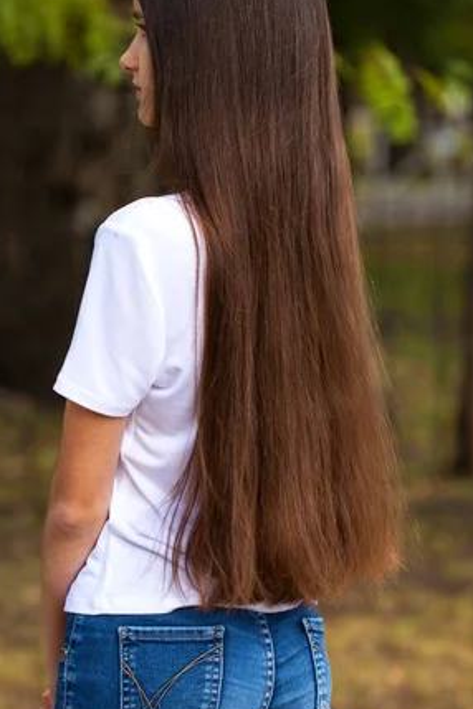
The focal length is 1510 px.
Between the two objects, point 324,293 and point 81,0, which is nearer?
point 324,293

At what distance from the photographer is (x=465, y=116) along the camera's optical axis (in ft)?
68.2

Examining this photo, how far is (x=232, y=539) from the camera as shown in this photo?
72.8 inches

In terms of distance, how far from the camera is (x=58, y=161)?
9.40 metres

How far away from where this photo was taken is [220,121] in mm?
1820

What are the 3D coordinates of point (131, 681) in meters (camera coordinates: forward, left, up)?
(1.80, 0.12, -0.39)

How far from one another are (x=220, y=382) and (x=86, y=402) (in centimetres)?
16

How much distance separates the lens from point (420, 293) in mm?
15833

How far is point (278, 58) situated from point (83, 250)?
7392 millimetres

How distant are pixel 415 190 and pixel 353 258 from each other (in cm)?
2083

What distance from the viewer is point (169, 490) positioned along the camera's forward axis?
1.85m

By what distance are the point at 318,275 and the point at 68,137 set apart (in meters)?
7.69

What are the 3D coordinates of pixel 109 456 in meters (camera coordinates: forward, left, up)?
(1.81, 0.15, -0.12)

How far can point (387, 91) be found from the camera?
669 cm

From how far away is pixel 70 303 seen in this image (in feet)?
30.5

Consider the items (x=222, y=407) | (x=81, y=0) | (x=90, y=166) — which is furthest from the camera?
(x=90, y=166)

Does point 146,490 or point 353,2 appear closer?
point 146,490

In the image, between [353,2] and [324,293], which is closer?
[324,293]

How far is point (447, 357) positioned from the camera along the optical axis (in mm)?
13173

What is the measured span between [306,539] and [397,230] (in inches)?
699

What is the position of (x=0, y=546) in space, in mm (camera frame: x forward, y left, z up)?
(7159, 1112, -905)

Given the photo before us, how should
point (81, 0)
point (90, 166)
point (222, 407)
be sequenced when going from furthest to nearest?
point (90, 166) > point (81, 0) > point (222, 407)

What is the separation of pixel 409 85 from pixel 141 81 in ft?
20.0
